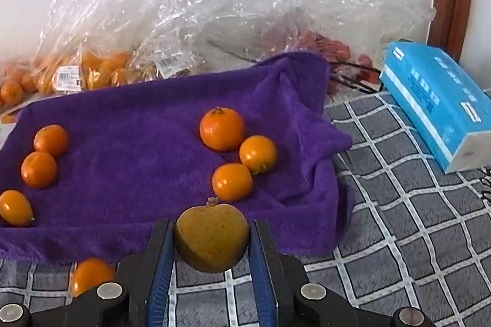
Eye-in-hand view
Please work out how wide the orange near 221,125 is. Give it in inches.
1.7 inches
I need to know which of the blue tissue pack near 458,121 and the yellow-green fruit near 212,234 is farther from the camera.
the blue tissue pack
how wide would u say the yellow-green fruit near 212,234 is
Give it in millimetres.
26 millimetres
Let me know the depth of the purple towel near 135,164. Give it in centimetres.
32.8 centimetres
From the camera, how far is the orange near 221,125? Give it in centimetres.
30.9 centimetres
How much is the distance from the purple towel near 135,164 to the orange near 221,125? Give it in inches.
3.8 inches
